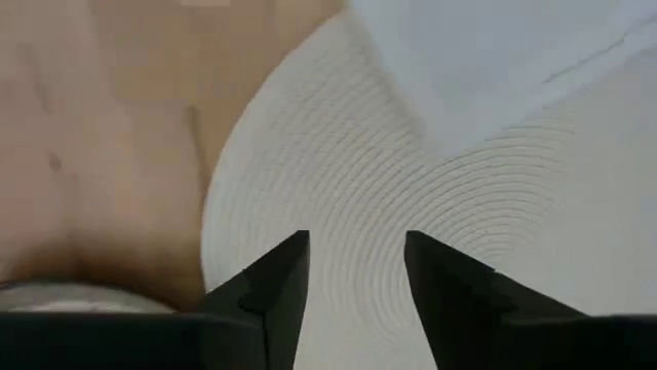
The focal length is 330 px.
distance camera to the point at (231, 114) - 18.0 centimetres.
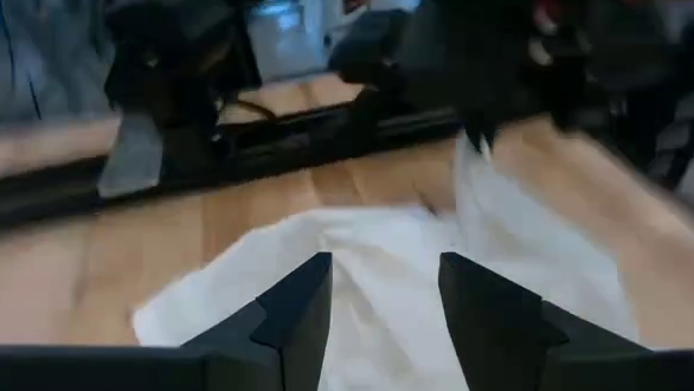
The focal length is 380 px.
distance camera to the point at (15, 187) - 32.2 centimetres.
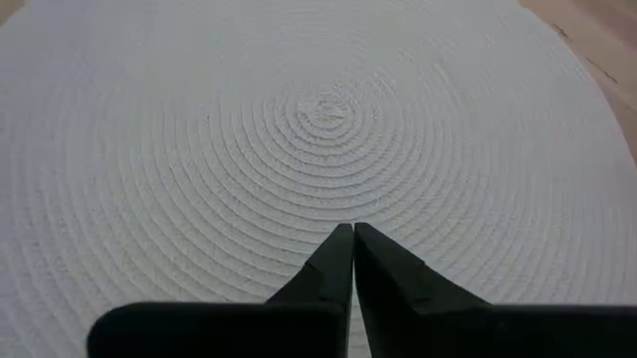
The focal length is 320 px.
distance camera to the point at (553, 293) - 15.4 centimetres.
